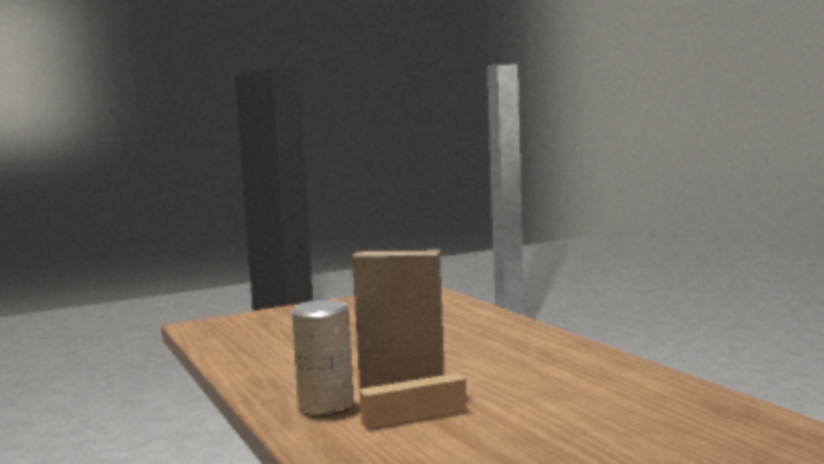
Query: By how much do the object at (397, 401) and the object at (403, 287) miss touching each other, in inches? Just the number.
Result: 1
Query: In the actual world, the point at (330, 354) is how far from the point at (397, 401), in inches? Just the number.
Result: 4
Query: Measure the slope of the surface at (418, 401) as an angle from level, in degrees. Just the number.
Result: 90
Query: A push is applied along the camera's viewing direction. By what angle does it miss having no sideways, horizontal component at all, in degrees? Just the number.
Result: 81
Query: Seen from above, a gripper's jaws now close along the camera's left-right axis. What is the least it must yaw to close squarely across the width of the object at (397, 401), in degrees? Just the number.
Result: 71
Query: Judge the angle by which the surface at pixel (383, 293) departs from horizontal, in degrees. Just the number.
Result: 90
